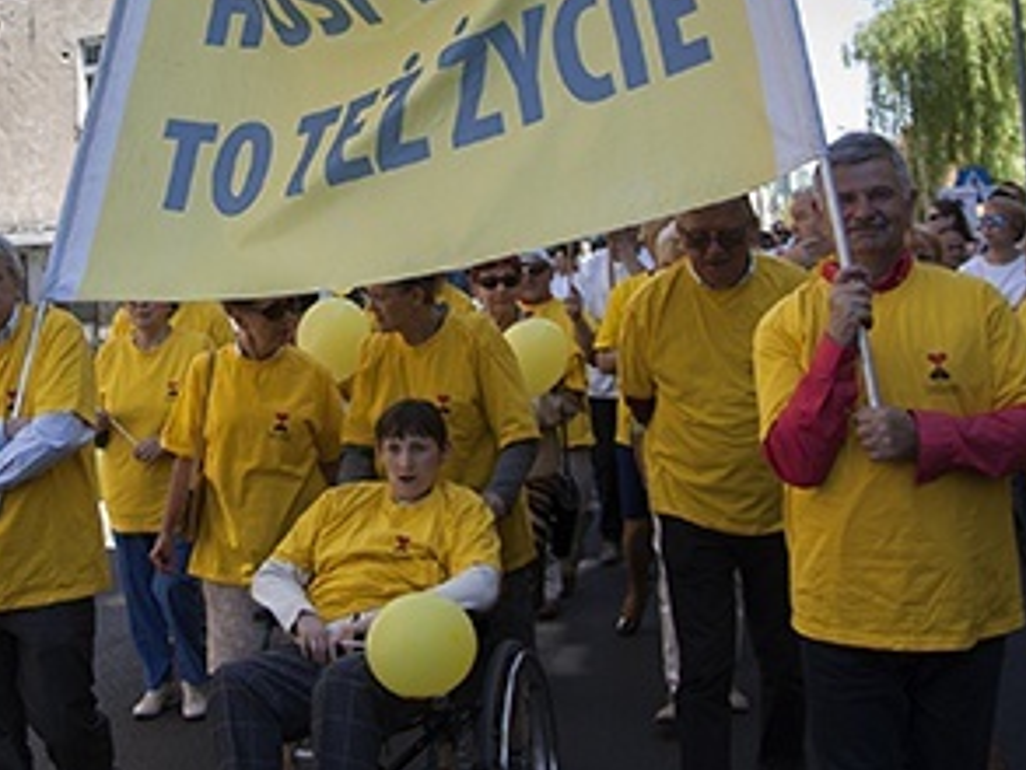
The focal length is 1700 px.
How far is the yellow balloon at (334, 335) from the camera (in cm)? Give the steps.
Edges: (303, 313), (359, 363)
Real span ≈ 29.6 cm
Span in the image = √((359 − 303)² + (363 − 313)²) = 75 px
Distance = focal length × real span ÷ span in the image = 1700 × 29.6 ÷ 75 = 670.9 cm
